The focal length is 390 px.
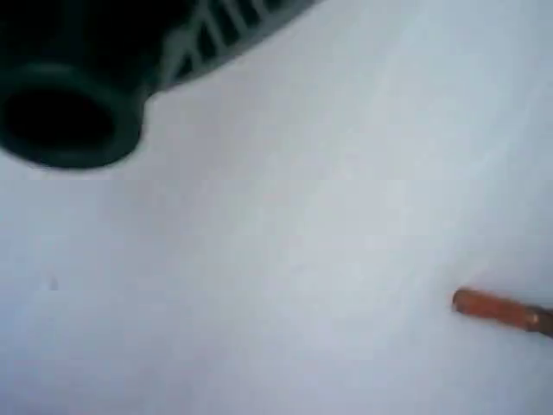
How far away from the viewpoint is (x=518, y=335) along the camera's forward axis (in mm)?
247

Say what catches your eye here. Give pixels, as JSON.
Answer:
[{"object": "black sleeve", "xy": [63, 121]}]

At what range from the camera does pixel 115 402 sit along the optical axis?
9.61 inches
